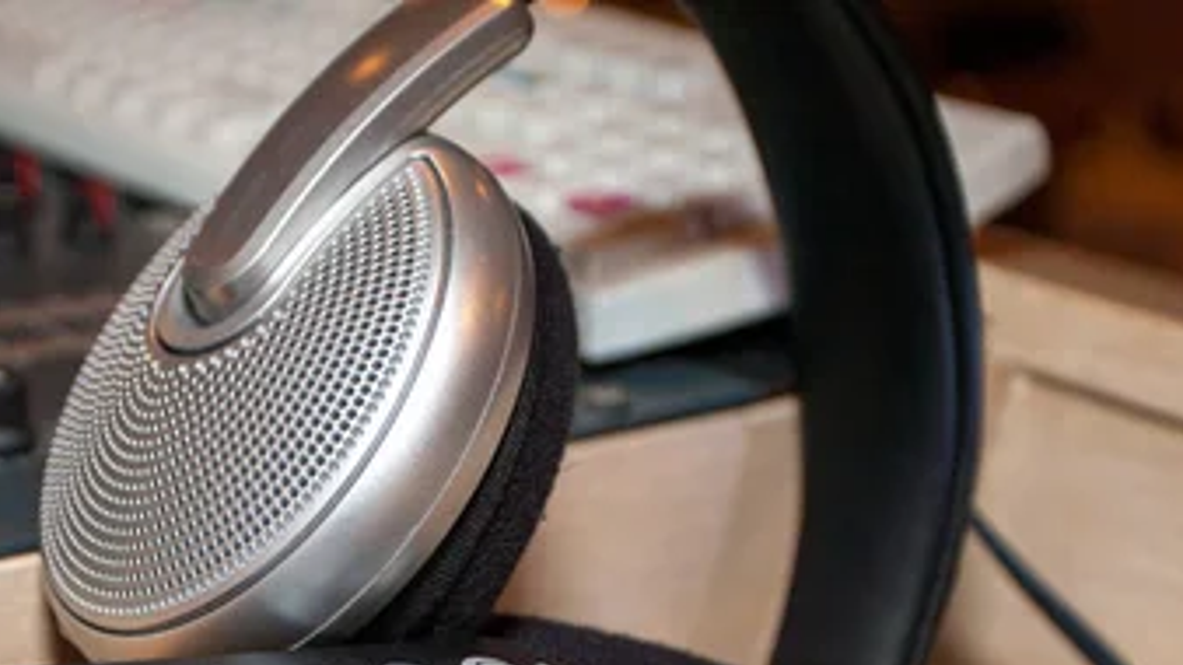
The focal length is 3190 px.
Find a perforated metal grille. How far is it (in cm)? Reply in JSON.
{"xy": [236, 418], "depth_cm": 42.2}
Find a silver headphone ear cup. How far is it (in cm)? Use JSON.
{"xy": [292, 428], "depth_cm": 41.4}
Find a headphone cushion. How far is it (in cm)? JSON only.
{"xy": [502, 481], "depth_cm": 41.7}
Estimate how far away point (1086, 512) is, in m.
0.581
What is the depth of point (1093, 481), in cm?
57.7
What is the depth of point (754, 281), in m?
0.551
